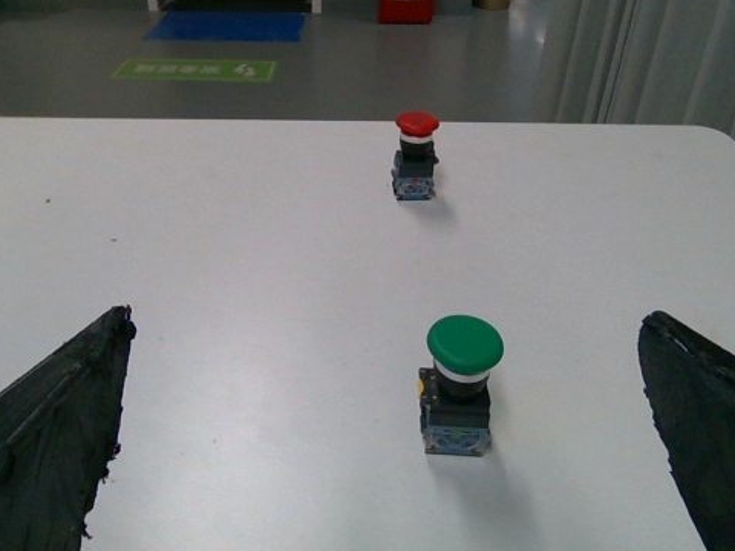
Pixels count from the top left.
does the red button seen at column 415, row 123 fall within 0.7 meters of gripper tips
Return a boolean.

true

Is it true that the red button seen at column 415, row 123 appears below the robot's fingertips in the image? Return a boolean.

false

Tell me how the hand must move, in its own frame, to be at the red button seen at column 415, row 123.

right: 0.071 meters, down: 0.145 meters, forward: 0.414 meters

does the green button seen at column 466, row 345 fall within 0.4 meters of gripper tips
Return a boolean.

true

